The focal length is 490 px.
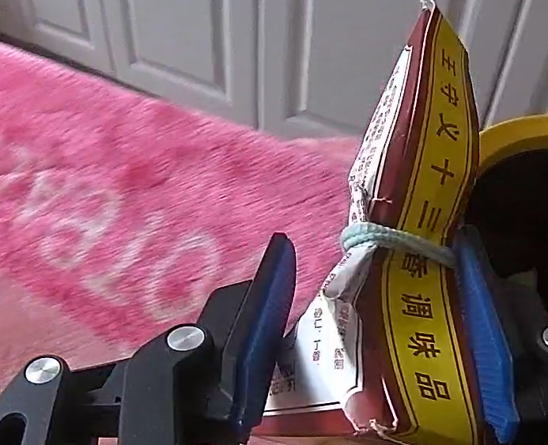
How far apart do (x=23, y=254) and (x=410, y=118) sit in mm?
190

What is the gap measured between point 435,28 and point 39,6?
1249mm

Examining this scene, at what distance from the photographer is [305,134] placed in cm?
89.4

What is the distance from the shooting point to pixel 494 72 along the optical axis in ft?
2.011

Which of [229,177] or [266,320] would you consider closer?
[266,320]

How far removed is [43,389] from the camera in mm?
75

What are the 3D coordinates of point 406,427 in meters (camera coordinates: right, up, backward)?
(0.021, -0.036, -0.076)

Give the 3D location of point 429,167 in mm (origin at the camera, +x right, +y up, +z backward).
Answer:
(36, 12, -109)

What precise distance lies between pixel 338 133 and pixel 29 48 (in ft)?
3.205

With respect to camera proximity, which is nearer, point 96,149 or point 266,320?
point 266,320

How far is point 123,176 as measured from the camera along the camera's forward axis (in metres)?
0.246

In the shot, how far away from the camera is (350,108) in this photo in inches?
31.30

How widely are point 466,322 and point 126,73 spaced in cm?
109.3

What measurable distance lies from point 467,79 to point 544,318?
0.233 ft

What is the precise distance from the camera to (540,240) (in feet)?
1.356

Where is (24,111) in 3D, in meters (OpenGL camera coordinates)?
(-0.162, 0.062, -0.277)

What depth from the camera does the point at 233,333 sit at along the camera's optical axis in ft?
0.298

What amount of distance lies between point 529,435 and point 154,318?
159mm

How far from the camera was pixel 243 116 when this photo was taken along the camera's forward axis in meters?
0.950

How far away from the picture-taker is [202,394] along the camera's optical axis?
7.9 cm

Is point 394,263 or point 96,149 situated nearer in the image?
point 394,263

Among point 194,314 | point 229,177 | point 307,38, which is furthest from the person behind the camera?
point 307,38

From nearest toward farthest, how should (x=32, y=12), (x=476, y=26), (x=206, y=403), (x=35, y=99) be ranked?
1. (x=206, y=403)
2. (x=35, y=99)
3. (x=476, y=26)
4. (x=32, y=12)
